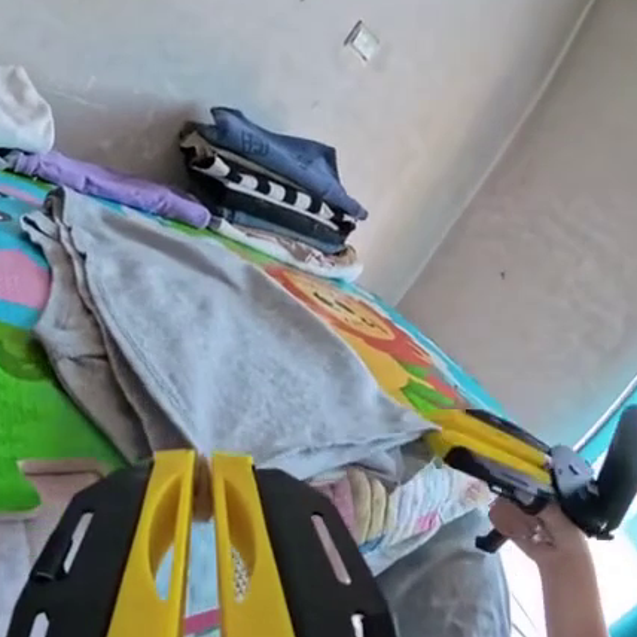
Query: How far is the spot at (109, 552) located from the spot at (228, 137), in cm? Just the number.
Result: 103.0
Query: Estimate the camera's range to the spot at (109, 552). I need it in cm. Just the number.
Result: 6.7
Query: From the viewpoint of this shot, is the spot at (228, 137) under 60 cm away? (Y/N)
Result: N.
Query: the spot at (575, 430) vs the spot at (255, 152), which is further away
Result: spot at (575, 430)
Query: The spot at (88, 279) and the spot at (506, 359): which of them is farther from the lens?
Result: spot at (506, 359)
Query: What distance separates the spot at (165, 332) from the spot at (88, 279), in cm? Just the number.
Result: 9.4
